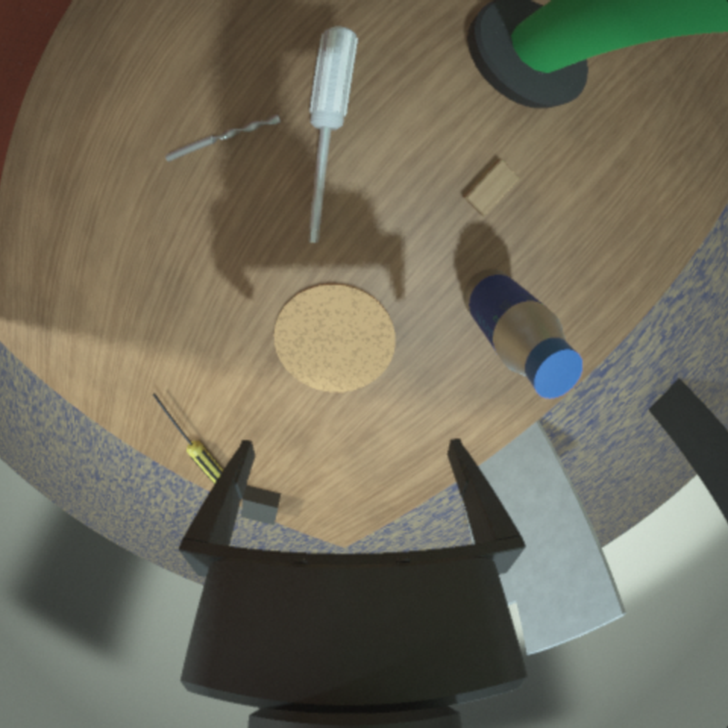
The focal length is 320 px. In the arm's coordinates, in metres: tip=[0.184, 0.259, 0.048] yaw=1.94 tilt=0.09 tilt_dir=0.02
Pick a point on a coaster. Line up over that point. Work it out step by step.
Coaster: at (334, 337)
Going straight down, the gripper lands at: (355, 341)
Gap right in the image: about -0.017 m
Gap up in the image: about 0.004 m
Image right, in the arm's axes = (cos(yaw), sin(yaw)) = (cos(1.94), sin(1.94)) = (-0.361, 0.933)
Image up, in the arm's axes = (-sin(yaw), cos(yaw)) = (-0.933, -0.361)
Move = gap right * image right + gap up * image up = -0.017 * (-0.361, 0.933) + 0.004 * (-0.933, -0.361) = (0.002, -0.017) m
Goal = tip + move = (0.184, 0.259) + (0.002, -0.017) = (0.186, 0.242) m
Length of the move = sqrt(0.002^2 + (-0.017)^2) = 0.017 m
Lined up before moving (within 0.02 m)? 0.017 < 0.02, so yes
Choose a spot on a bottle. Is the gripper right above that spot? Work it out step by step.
Bottle: at (522, 332)
Going straight down, the gripper lands at: (355, 341)
Gap right in the image: about 0.091 m
Gap up in the image: about 0.053 m
Image right, in the arm's axes = (cos(yaw), sin(yaw)) = (cos(1.94), sin(1.94)) = (-0.361, 0.933)
Image up, in the arm's axes = (-sin(yaw), cos(yaw)) = (-0.933, -0.361)
Move = gap right * image right + gap up * image up = 0.091 * (-0.361, 0.933) + 0.053 * (-0.933, -0.361) = (-0.082, 0.066) m
Goal = tip + move = (0.184, 0.259) + (-0.082, 0.066) = (0.102, 0.325) m
Length of the move = sqrt((-0.082)^2 + 0.066^2) = 0.105 m
Lined up (within 0.02 m)? 0.105 >= 0.02, so no
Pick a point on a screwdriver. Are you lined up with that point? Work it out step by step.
Screwdriver: at (329, 105)
Going straight down, the gripper lands at: (355, 341)
Gap right in the image: about -0.016 m
Gap up in the image: about 0.173 m
Image right, in the arm's axes = (cos(yaw), sin(yaw)) = (cos(1.94), sin(1.94)) = (-0.361, 0.933)
Image up, in the arm's axes = (-sin(yaw), cos(yaw)) = (-0.933, -0.361)
Move = gap right * image right + gap up * image up = -0.016 * (-0.361, 0.933) + 0.173 * (-0.933, -0.361) = (-0.156, -0.077) m
Goal = tip + move = (0.184, 0.259) + (-0.156, -0.077) = (0.028, 0.182) m
Length of the move = sqrt((-0.156)^2 + (-0.077)^2) = 0.174 m
Lined up (within 0.02 m)? 0.174 >= 0.02, so no
